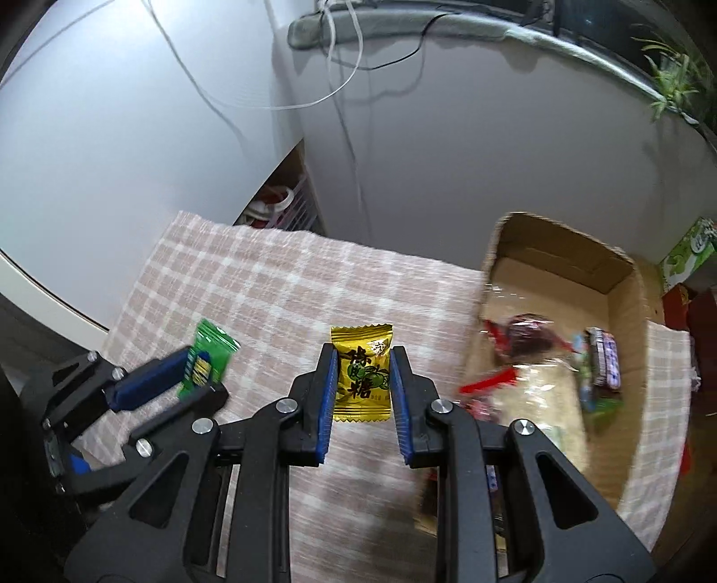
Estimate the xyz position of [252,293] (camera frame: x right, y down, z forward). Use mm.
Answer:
(-111, 10, 270)

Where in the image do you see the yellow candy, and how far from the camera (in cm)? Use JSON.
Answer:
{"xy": [362, 375], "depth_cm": 11.3}

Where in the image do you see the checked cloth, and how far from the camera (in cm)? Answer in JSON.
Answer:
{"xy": [269, 287], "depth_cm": 27.0}

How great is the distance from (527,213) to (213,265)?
1.104 feet

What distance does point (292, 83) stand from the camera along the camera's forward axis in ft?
1.628

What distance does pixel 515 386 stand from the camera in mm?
164

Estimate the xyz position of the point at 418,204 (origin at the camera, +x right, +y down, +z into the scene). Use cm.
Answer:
(15.4, -20.9, 69.9)

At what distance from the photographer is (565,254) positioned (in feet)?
0.703

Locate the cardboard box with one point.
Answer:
(628, 323)

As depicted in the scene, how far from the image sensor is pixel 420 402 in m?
0.081

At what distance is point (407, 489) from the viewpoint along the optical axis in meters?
0.168

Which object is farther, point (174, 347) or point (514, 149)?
point (514, 149)

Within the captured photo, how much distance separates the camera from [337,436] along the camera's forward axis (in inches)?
7.76

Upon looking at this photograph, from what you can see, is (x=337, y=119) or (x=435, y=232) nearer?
(x=337, y=119)

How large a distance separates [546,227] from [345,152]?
1.826 ft

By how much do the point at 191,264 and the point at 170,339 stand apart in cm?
10.0

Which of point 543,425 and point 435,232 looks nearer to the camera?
point 543,425

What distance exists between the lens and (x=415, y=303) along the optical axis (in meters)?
0.246

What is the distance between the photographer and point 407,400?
82 mm

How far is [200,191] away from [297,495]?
1.519 feet
